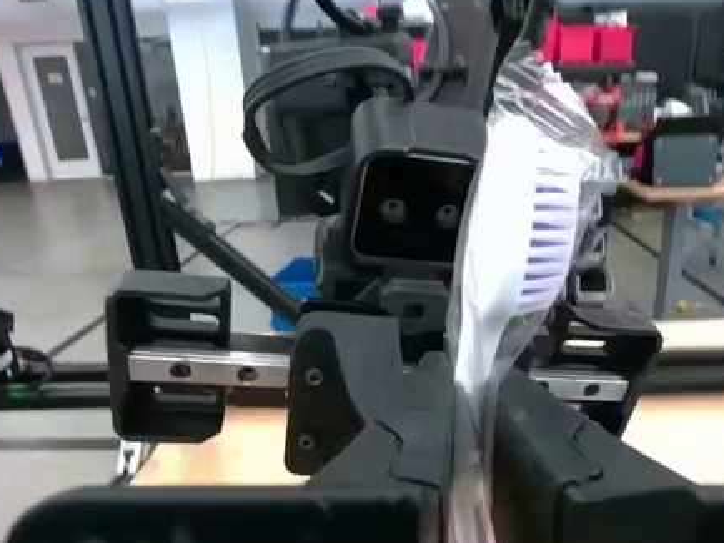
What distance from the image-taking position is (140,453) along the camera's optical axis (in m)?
0.521

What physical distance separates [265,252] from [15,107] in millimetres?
2840

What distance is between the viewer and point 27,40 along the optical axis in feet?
15.986

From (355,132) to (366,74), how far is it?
0.047 m

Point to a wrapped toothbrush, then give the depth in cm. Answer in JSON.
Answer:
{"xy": [523, 230], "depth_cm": 9.1}

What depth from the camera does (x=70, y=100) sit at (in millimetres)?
5092

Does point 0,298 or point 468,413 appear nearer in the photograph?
point 468,413

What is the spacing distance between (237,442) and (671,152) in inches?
76.18

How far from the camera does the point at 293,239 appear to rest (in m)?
4.380

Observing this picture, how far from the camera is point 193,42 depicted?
5.056 m

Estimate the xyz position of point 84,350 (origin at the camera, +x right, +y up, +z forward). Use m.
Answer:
(-1.372, -0.394, 2.762)

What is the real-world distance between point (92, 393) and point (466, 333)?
632 mm

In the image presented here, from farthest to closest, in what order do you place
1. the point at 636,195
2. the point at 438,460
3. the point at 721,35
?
the point at 721,35, the point at 636,195, the point at 438,460

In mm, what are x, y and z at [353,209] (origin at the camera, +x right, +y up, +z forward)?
(-2, 20, 177)

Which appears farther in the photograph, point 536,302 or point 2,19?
point 2,19

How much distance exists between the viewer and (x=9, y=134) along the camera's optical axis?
16.657ft

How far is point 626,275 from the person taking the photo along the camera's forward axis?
3.065 m

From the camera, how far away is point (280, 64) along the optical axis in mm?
215
